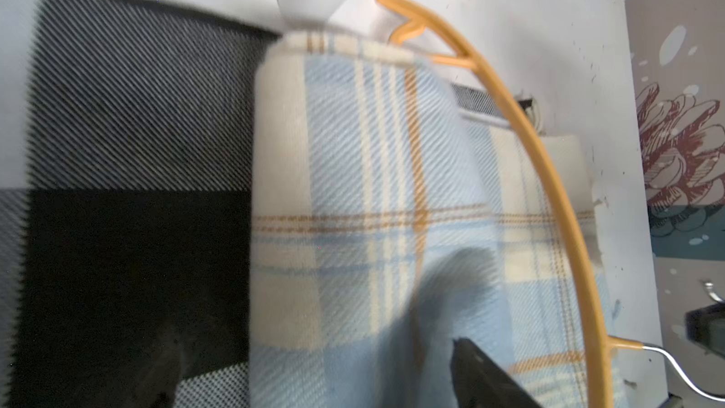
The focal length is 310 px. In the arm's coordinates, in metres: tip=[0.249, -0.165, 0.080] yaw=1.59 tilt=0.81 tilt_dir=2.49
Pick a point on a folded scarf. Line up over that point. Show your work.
Folded scarf: at (360, 193)
Where the gripper would land: (290, 331)
Gap right in the picture ≈ 0.025 m
Gap up in the picture ≈ 0.048 m
Picture right, in the arm's axes = (cos(yaw), sin(yaw)) = (cos(1.59), sin(1.59)) = (-0.019, 1.000)
Picture up, in the arm's axes = (-sin(yaw), cos(yaw)) = (-1.000, -0.019)
Move = gap right × picture right + gap up × picture up = 0.025 × (-0.019, 1.000) + 0.048 × (-1.000, -0.019) = (-0.048, 0.024) m
New position = tip + move = (0.249, -0.165) + (-0.048, 0.024) = (0.201, -0.141) m
Length of the move = √((-0.048)² + 0.024²) = 0.054 m
Lined up to begin with (within 0.02 m)? 0.054 ≥ 0.02, so no
